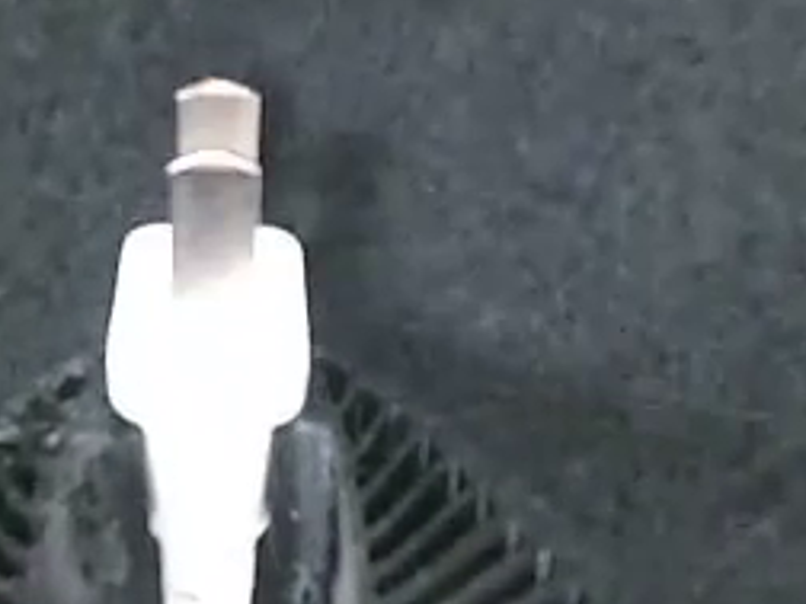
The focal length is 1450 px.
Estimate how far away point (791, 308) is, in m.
0.12
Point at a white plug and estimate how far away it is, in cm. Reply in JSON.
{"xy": [209, 340], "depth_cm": 10.5}
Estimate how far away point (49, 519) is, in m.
0.10
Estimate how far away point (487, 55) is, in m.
0.11
